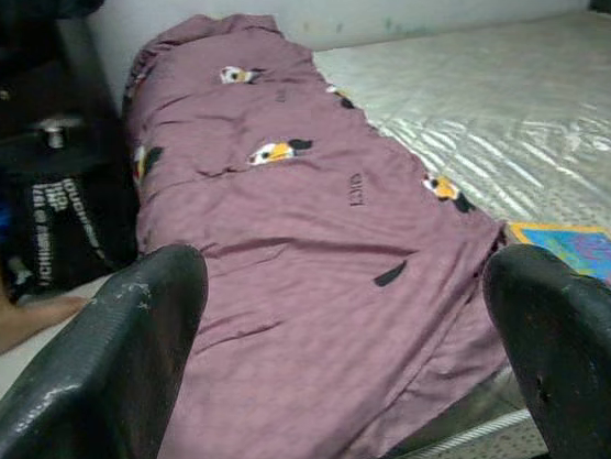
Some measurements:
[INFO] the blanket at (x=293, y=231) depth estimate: 25.5 in
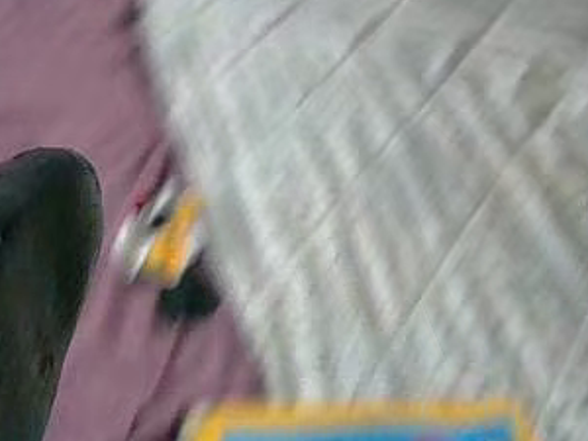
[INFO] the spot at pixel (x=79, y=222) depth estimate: 3.9 in
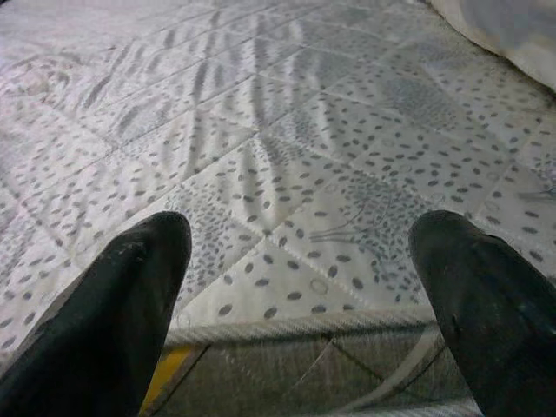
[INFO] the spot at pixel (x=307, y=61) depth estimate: 17.7 in
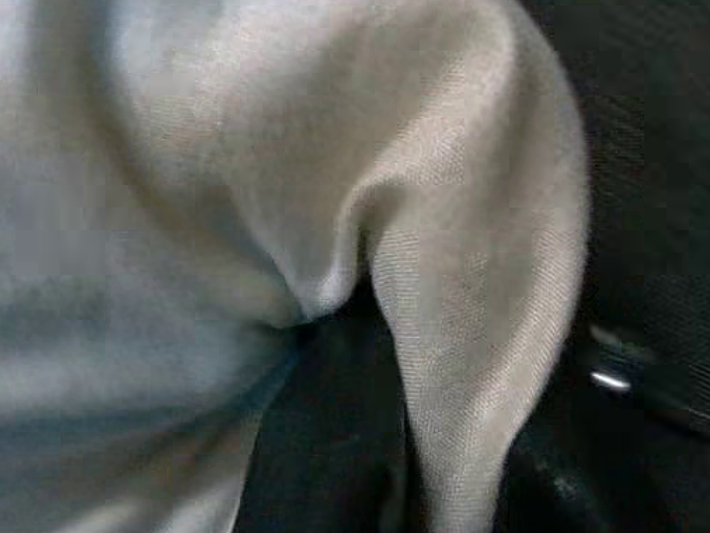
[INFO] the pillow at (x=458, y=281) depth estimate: 2.5 in
